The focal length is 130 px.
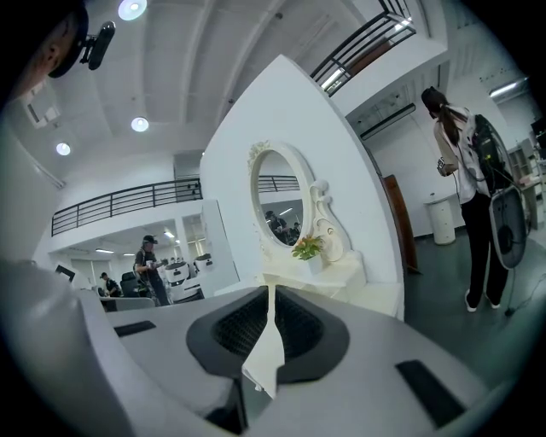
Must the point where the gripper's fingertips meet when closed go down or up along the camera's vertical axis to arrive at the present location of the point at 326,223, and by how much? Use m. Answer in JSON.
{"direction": "up", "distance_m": 0.045}

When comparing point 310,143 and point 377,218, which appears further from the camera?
point 310,143

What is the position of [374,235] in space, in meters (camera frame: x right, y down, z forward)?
(0.331, 0.049, 0.361)

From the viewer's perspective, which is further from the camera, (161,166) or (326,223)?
(161,166)

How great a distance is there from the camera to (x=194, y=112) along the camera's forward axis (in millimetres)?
3711

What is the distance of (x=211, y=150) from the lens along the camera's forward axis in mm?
2038

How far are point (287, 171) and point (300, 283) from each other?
53.2cm

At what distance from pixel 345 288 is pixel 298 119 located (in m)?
0.694

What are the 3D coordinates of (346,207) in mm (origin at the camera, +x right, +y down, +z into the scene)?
(261, -48, 423)

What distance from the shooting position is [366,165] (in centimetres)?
34.7

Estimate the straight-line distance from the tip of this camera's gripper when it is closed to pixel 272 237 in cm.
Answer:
75.0

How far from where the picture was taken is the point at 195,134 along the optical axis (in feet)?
14.318

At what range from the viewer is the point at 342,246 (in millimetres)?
425

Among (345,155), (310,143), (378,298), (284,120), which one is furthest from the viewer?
(284,120)

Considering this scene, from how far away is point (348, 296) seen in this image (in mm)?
325

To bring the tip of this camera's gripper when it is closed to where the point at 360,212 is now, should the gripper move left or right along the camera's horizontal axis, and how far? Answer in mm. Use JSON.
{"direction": "right", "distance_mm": 301}

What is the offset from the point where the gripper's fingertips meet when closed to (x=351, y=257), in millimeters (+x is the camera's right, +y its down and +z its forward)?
(283, 75, 298)

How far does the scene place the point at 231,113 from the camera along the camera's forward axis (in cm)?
110.4

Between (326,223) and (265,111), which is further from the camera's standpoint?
(265,111)

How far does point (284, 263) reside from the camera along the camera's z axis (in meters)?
0.753

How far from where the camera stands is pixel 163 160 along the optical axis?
380.4 centimetres

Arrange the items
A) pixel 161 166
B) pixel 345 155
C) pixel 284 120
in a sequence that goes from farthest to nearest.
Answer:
pixel 161 166 → pixel 284 120 → pixel 345 155

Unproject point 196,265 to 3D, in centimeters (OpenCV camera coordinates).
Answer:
(-193.3, 112.1, 284.2)

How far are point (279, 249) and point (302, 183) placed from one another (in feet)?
1.407

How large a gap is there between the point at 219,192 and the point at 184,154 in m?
4.482

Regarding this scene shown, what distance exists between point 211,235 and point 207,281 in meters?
0.725

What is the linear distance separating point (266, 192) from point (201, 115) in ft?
20.081
